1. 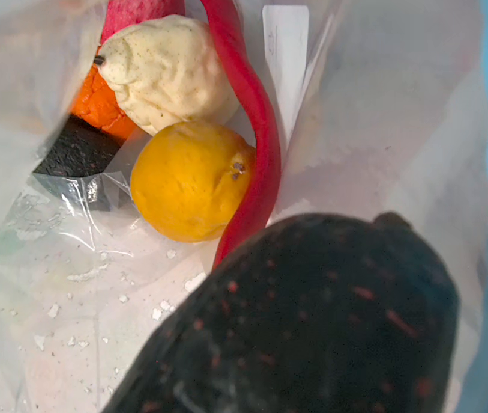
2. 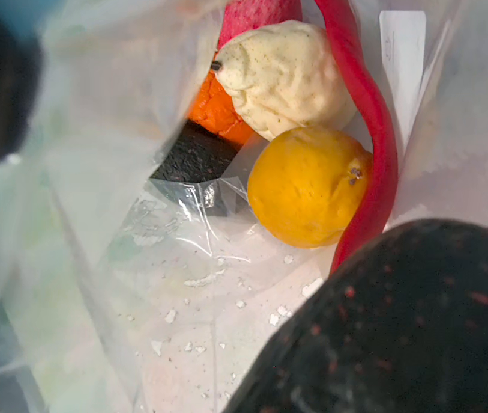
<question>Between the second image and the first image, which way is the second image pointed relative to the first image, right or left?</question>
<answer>left</answer>
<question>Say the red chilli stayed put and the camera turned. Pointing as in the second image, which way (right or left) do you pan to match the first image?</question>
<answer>right</answer>
